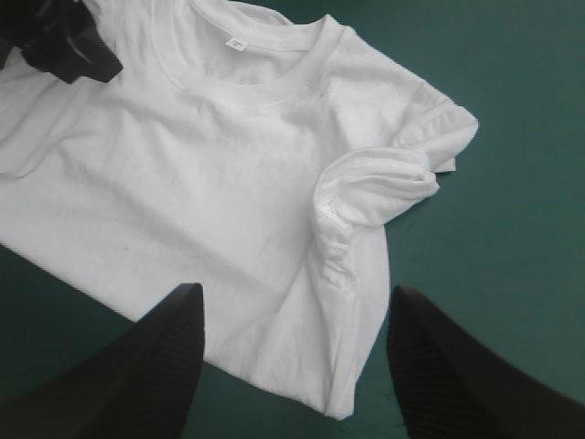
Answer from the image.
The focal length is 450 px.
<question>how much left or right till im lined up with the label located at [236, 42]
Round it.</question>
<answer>5 centimetres left</answer>
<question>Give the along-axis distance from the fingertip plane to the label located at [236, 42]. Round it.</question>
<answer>33 centimetres</answer>
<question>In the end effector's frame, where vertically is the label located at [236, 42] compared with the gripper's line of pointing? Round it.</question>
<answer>6 centimetres up</answer>
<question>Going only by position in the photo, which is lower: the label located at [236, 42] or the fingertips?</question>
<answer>the fingertips</answer>
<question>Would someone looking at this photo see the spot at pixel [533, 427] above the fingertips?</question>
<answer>no</answer>
